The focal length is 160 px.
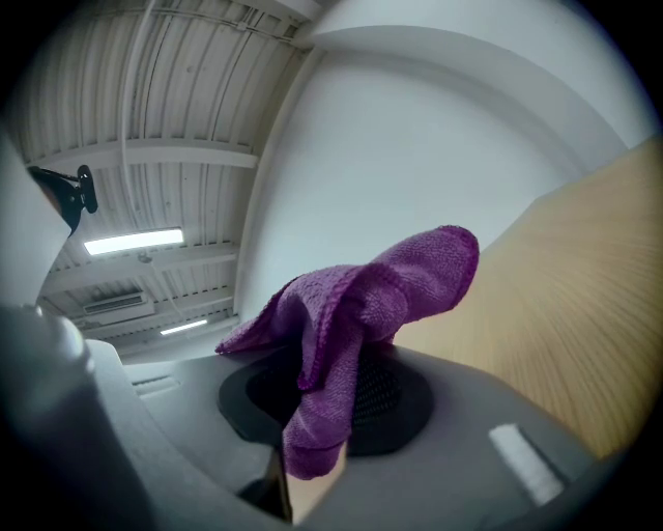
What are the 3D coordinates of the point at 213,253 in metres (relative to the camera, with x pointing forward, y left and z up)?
(2.201, 1.880, 0.113)

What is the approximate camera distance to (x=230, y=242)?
240.4cm

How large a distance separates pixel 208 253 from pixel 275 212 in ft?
5.197

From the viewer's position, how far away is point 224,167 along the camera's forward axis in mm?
1435

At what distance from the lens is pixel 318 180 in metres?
1.030

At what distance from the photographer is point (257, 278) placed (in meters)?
2.112

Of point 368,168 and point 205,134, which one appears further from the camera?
point 205,134

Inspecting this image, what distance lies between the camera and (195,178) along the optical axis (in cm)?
131.7

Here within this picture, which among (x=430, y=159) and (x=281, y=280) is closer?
(x=430, y=159)

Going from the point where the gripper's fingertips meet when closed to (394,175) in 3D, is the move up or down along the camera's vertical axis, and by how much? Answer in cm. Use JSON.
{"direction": "up", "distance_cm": 46.1}

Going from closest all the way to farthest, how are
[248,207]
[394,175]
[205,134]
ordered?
[394,175]
[205,134]
[248,207]

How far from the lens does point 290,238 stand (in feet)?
4.522

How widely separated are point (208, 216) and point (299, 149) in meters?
1.600

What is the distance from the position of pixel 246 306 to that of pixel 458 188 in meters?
3.429

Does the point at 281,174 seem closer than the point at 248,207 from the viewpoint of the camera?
Yes

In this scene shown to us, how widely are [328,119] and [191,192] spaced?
1.713m

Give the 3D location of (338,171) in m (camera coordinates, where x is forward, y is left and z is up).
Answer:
(0.900, -0.047, 0.552)

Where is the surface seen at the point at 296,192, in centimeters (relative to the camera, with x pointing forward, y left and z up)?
(120.8, 27.5, 55.5)

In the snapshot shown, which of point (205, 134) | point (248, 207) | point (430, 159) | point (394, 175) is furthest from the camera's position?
point (248, 207)

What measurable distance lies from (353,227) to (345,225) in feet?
0.211

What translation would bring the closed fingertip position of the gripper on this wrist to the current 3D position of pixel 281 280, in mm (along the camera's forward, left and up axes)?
(1531, 522, -160)

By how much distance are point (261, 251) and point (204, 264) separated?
1.523 meters

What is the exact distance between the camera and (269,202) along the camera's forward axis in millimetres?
1528

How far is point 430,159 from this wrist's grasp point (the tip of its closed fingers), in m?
0.784

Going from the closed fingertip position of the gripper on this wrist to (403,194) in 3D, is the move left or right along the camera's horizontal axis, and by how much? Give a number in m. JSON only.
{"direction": "right", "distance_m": 0.346}

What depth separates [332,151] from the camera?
0.896m

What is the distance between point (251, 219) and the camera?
1827 millimetres
